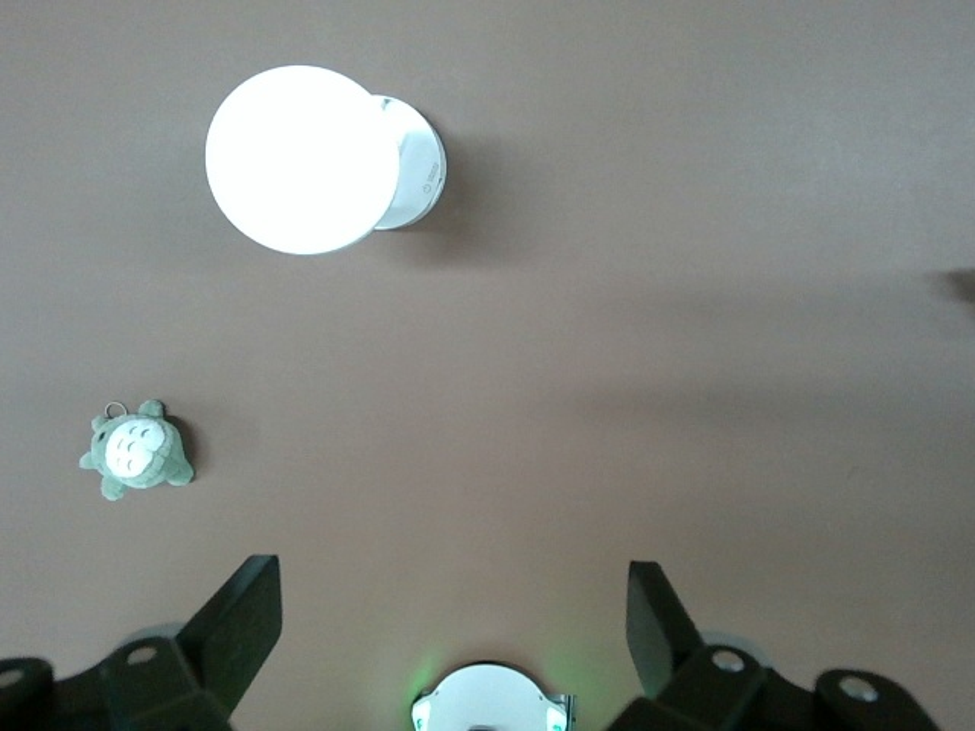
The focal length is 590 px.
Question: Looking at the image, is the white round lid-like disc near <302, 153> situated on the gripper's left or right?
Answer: Left

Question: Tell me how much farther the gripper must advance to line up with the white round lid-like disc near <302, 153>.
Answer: 8.1 in

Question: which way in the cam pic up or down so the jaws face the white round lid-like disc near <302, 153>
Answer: Up

